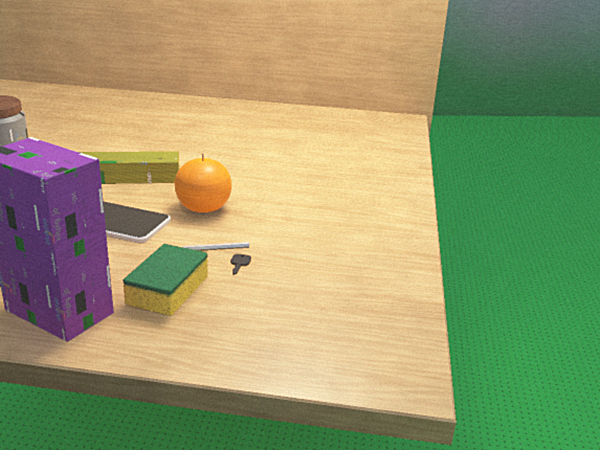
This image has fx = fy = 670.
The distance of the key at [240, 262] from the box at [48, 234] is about 0.26 m.
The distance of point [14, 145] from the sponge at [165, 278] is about 0.20 m.
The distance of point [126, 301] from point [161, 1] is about 0.83 m.
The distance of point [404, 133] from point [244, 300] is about 0.64 m.
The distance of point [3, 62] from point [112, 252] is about 0.85 m.
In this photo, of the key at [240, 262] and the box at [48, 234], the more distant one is the key.
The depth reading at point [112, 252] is 0.81 m.
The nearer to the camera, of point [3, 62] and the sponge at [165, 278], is the sponge at [165, 278].
